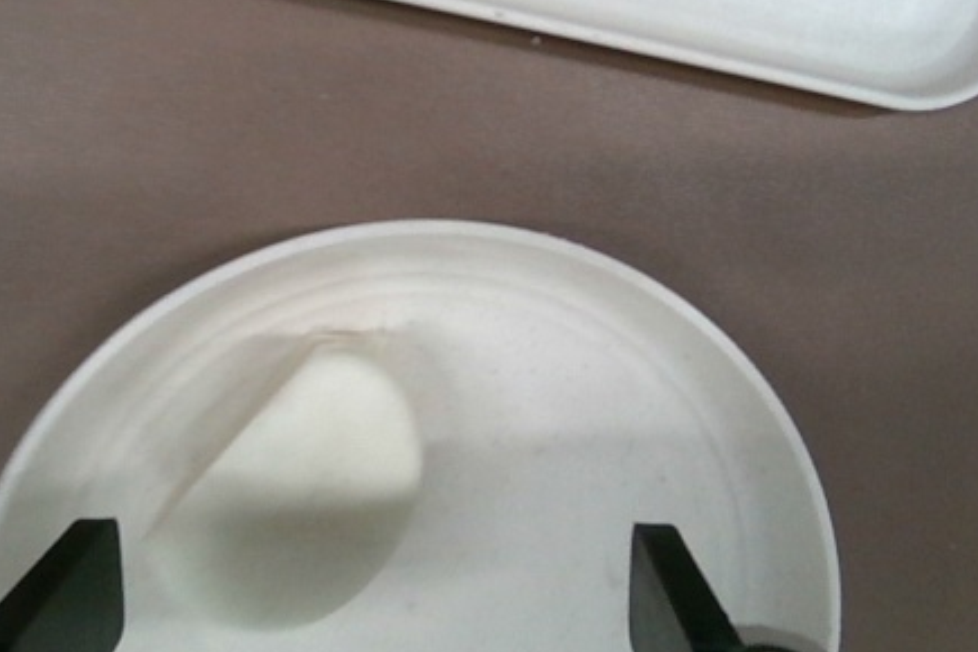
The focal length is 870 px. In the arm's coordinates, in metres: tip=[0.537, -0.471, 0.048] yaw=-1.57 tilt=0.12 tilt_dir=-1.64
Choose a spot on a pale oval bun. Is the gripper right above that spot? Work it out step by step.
Pale oval bun: at (315, 468)
Going straight down, the gripper lands at: (367, 514)
Offset right in the image: about -0.011 m
Offset up in the image: about 0.013 m
Image right, in the arm's axes = (cos(yaw), sin(yaw)) = (cos(-1.57), sin(-1.57)) = (0.001, -1.000)
Image up, in the arm's axes = (-sin(yaw), cos(yaw)) = (1.000, 0.001)
Move = offset right * image right + offset up * image up = -0.011 * (0.001, -1.000) + 0.013 * (1.000, 0.001) = (0.013, 0.011) m
Target = tip + move = (0.537, -0.471) + (0.013, 0.011) = (0.550, -0.460) m
Length of the move = sqrt(0.013^2 + 0.011^2) = 0.017 m
Lined up (within 0.02 m)? 0.017 < 0.02, so yes
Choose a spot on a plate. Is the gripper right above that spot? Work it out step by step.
Plate: at (727, 412)
Going straight down, the gripper lands at: (367, 514)
Offset right in the image: about 0.082 m
Offset up in the image: about 0.020 m
Image right, in the arm's axes = (cos(yaw), sin(yaw)) = (cos(-1.57), sin(-1.57)) = (0.001, -1.000)
Image up, in the arm's axes = (-sin(yaw), cos(yaw)) = (1.000, 0.001)
Move = offset right * image right + offset up * image up = 0.082 * (0.001, -1.000) + 0.020 * (1.000, 0.001) = (0.020, -0.082) m
Target = tip + move = (0.537, -0.471) + (0.020, -0.082) = (0.557, -0.553) m
Length of the move = sqrt(0.020^2 + (-0.082)^2) = 0.084 m
Lined up (within 0.02 m)? 0.084 >= 0.02, so no
